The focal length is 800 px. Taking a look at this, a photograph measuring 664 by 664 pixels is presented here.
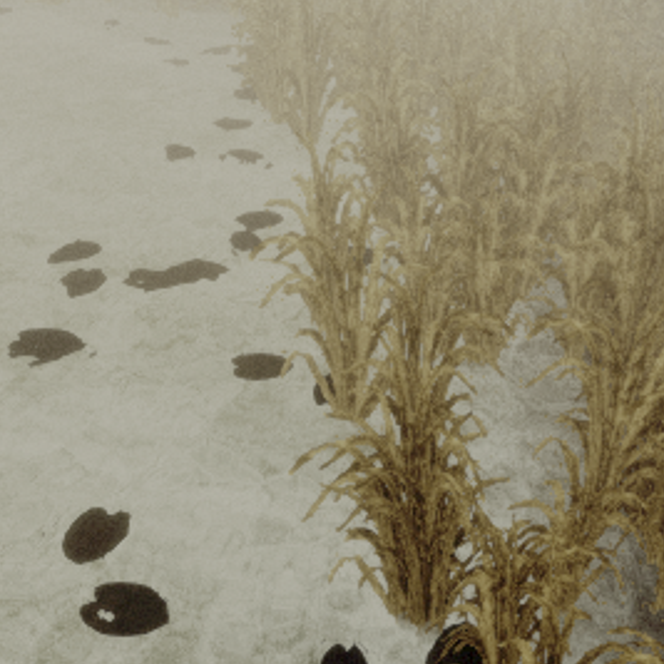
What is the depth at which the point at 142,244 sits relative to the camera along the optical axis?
29.2ft

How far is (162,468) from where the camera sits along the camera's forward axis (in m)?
6.09

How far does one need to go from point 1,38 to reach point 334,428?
10734 millimetres

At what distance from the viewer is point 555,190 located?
7.32 metres

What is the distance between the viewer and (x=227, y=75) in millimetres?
13602

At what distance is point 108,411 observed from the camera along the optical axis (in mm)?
6628

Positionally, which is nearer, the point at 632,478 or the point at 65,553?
the point at 632,478

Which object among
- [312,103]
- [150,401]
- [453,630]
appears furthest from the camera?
[312,103]

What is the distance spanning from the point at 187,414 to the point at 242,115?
22.2ft

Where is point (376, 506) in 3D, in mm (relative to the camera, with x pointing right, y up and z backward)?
(251, -922, -4111)

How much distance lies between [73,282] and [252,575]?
11.6 ft

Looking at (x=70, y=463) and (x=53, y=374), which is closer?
(x=70, y=463)

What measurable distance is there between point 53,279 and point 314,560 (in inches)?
172

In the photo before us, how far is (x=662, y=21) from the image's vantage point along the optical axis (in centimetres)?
1485

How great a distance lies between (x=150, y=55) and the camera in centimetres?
1407

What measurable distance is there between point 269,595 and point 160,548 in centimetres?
87

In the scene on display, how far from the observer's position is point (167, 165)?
10.6 meters

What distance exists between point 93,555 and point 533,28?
10.7 metres

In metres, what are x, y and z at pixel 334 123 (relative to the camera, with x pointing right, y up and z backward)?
(0.13, 3.05, -12.26)

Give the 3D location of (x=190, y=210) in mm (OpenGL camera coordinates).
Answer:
(-1550, 1353, -9648)

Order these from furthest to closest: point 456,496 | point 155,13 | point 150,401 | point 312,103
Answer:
point 155,13 > point 312,103 > point 150,401 > point 456,496

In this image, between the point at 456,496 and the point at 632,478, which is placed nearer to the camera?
the point at 456,496

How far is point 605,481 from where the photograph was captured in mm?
4938
